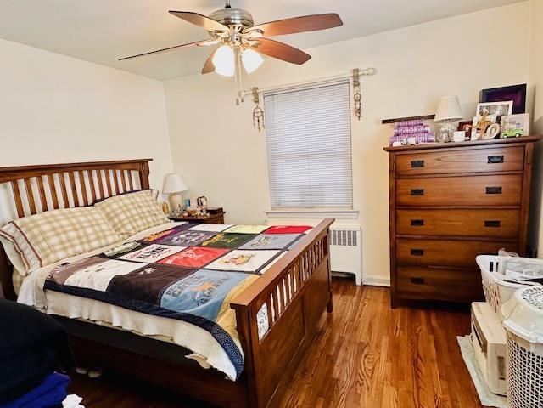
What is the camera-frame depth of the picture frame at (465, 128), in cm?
245.3
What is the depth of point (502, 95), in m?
2.273
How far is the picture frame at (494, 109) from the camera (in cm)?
226.6
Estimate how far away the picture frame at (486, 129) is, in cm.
222.2
